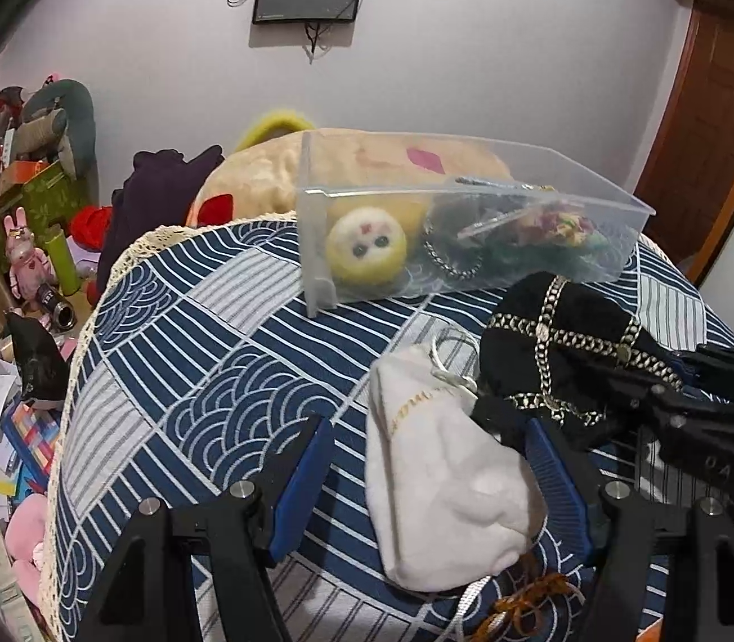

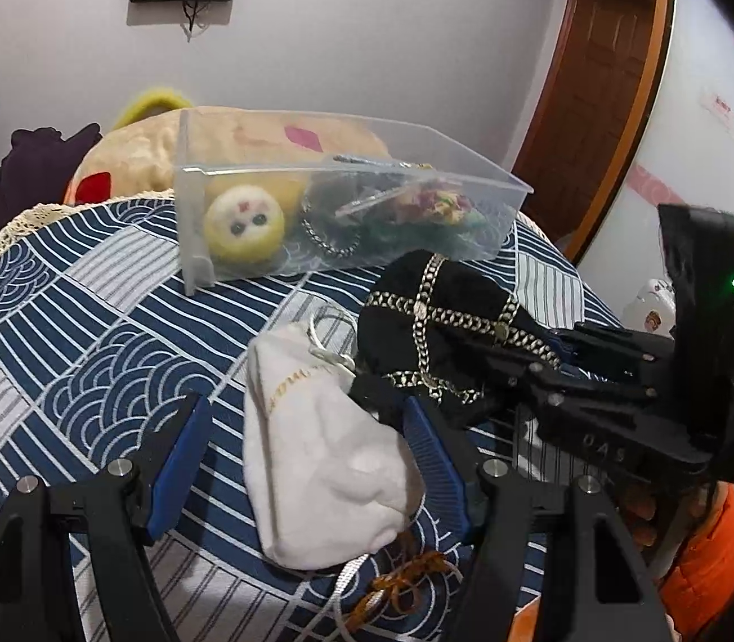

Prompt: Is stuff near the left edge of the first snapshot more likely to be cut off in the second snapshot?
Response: yes

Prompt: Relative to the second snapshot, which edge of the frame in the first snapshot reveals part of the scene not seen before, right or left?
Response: left

